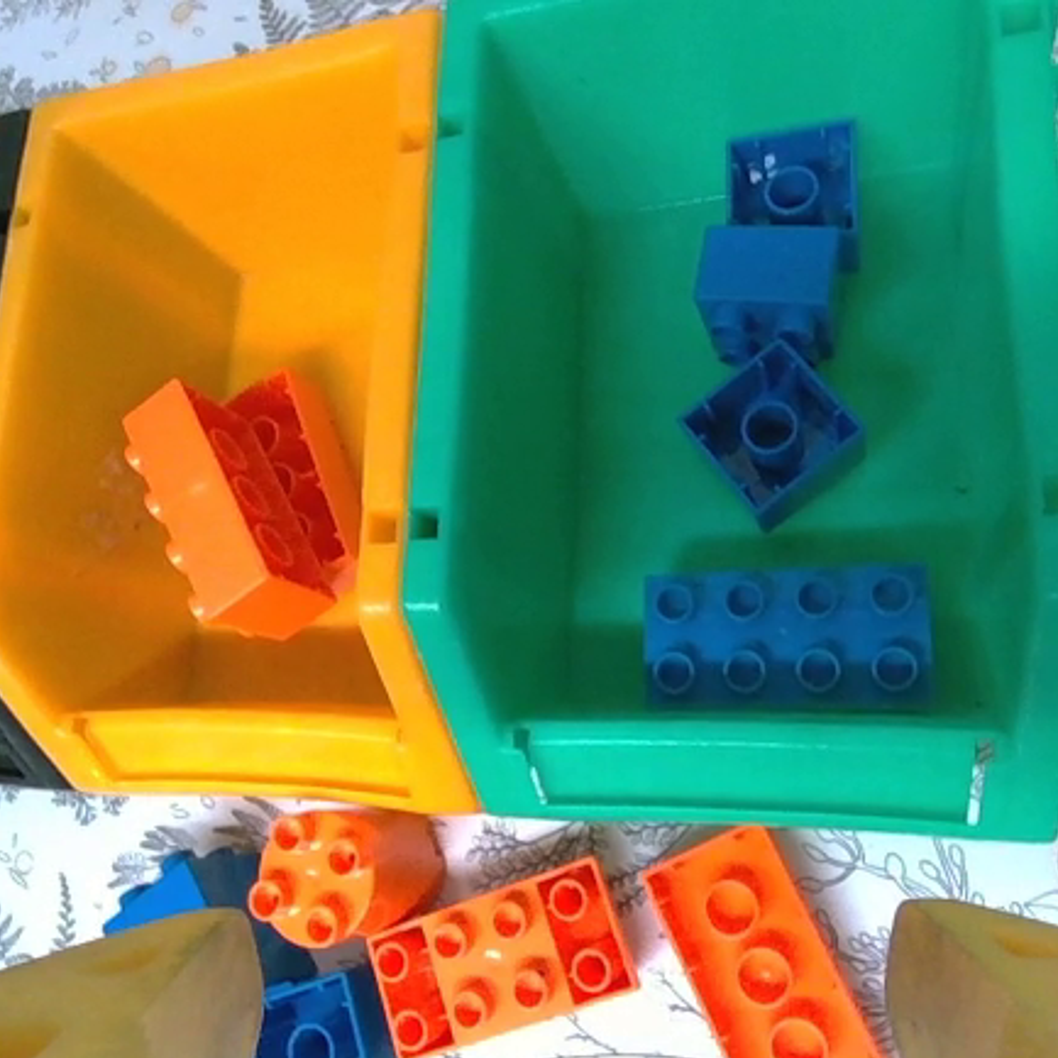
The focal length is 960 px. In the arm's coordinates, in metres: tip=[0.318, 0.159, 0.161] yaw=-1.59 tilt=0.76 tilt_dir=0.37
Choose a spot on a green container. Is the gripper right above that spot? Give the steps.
Green container: at (507, 367)
Spot straight below the gripper: (771, 880)
Offset right in the image ~ -0.042 m
Offset up in the image ~ 0.111 m
Image right, in the arm's axes = (cos(yaw), sin(yaw)) = (cos(-1.59), sin(-1.59)) = (-0.019, -1.000)
Image up, in the arm's axes = (-sin(yaw), cos(yaw)) = (1.000, -0.019)
Move = offset right * image right + offset up * image up = -0.042 * (-0.019, -1.000) + 0.111 * (1.000, -0.019) = (0.112, 0.040) m
New position = tip + move = (0.318, 0.159) + (0.112, 0.040) = (0.430, 0.199) m
Length of the move = sqrt(0.112**2 + 0.040**2) = 0.119 m
Lined up (within 0.02 m)? 0.119 >= 0.02, so no
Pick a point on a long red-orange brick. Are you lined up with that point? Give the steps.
Long red-orange brick: at (770, 978)
Spot straight below the gripper: (771, 880)
Offset right in the image ~ -0.002 m
Offset up in the image ~ -0.021 m
Image right, in the arm's axes = (cos(yaw), sin(yaw)) = (cos(-1.59), sin(-1.59)) = (-0.019, -1.000)
Image up, in the arm's axes = (-sin(yaw), cos(yaw)) = (1.000, -0.019)
Move = offset right * image right + offset up * image up = -0.002 * (-0.019, -1.000) + (-0.021) * (1.000, -0.019) = (-0.021, 0.002) m
New position = tip + move = (0.318, 0.159) + (-0.021, 0.002) = (0.297, 0.161) m
Length of the move = sqrt((-0.021)**2 + 0.002**2) = 0.021 m
Lined up (within 0.02 m)? 0.021 >= 0.02, so no
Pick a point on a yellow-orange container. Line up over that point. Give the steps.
Yellow-orange container: at (164, 199)
Spot straight below the gripper: (771, 880)
Offset right in the image ~ -0.151 m
Offset up in the image ~ 0.188 m
Image right, in the arm's axes = (cos(yaw), sin(yaw)) = (cos(-1.59), sin(-1.59)) = (-0.019, -1.000)
Image up, in the arm's axes = (-sin(yaw), cos(yaw)) = (1.000, -0.019)
Move = offset right * image right + offset up * image up = -0.151 * (-0.019, -1.000) + 0.188 * (1.000, -0.019) = (0.191, 0.147) m
New position = tip + move = (0.318, 0.159) + (0.191, 0.147) = (0.509, 0.306) m
Length of the move = sqrt(0.191**2 + 0.147**2) = 0.241 m
Lined up before moving (within 0.02 m)? 0.241 >= 0.02, so no
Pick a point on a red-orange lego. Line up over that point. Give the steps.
Red-orange lego: at (238, 504)
Spot straight below the gripper: (771, 880)
Offset right in the image ~ -0.116 m
Offset up in the image ~ 0.091 m
Image right, in the arm's axes = (cos(yaw), sin(yaw)) = (cos(-1.59), sin(-1.59)) = (-0.019, -1.000)
Image up, in the arm's axes = (-sin(yaw), cos(yaw)) = (1.000, -0.019)
Move = offset right * image right + offset up * image up = -0.116 * (-0.019, -1.000) + 0.091 * (1.000, -0.019) = (0.093, 0.114) m
New position = tip + move = (0.318, 0.159) + (0.093, 0.114) = (0.411, 0.273) m
Length of the move = sqrt(0.093**2 + 0.114**2) = 0.147 m
Lined up before moving (within 0.02 m)? 0.147 >= 0.02, so no
